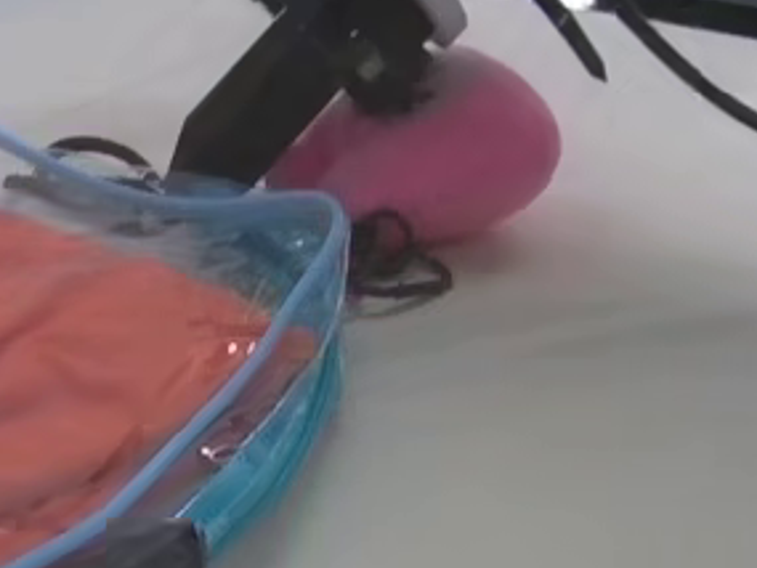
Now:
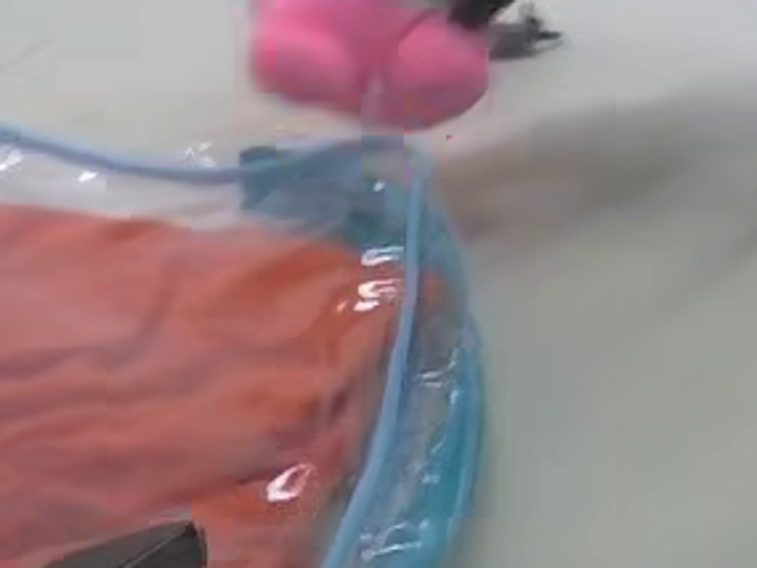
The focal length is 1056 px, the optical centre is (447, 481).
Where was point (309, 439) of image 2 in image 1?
moved
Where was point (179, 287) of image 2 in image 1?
moved
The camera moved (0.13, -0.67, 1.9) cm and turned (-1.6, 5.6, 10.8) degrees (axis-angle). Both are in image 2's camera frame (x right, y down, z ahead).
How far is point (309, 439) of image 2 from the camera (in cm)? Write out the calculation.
In image 1: it moved, so can't triangulate
Depth by eye ≈ 20.7 cm
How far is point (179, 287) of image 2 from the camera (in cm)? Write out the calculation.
In image 1: it moved, so can't triangulate
Depth by eye ≈ 24.6 cm
